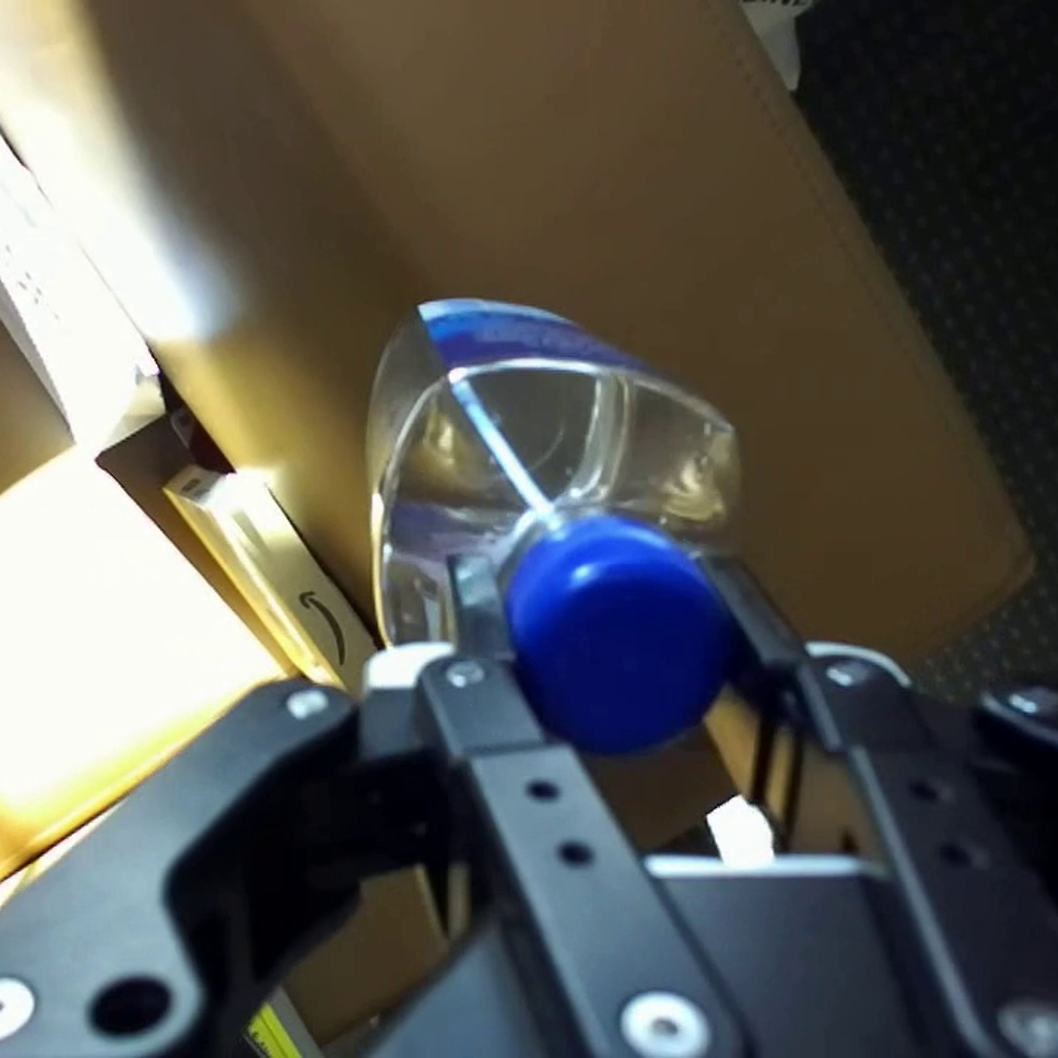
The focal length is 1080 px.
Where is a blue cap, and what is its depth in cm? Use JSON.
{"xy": [617, 641], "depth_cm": 14.6}
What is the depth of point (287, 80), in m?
0.332
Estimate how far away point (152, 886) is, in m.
0.091
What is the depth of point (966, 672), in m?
1.222
